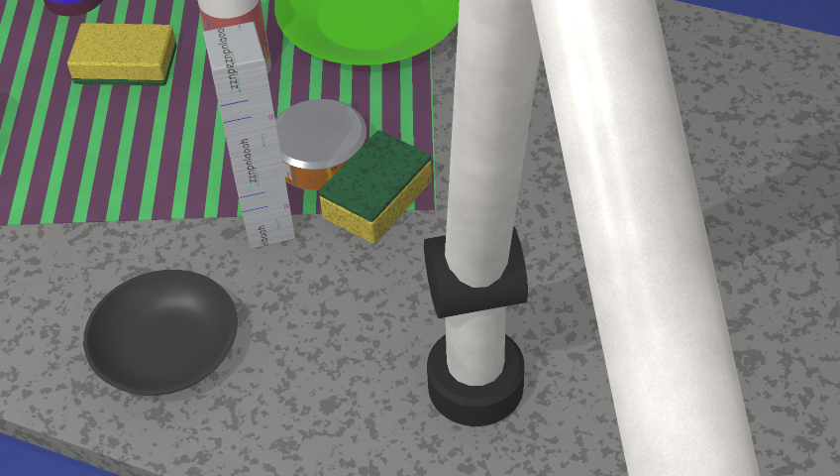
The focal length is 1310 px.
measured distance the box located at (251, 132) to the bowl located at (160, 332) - 17.8 centimeters
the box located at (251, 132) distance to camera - 99.4 centimeters
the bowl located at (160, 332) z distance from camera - 103.7 centimeters
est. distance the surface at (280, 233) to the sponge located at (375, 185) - 8.8 centimeters
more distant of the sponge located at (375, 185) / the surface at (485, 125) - the sponge located at (375, 185)
